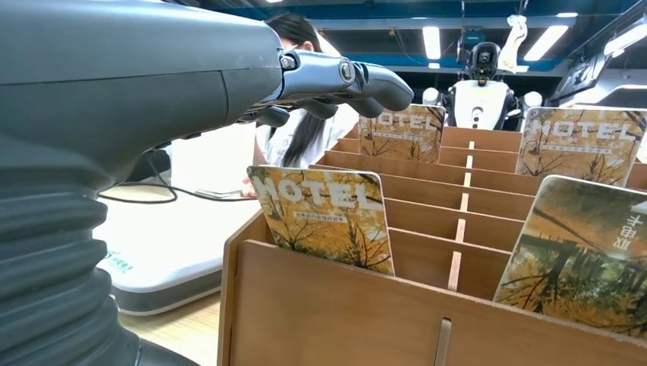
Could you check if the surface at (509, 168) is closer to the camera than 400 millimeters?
Yes.
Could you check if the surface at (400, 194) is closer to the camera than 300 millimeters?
Yes.
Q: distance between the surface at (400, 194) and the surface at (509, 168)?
75 millimeters.
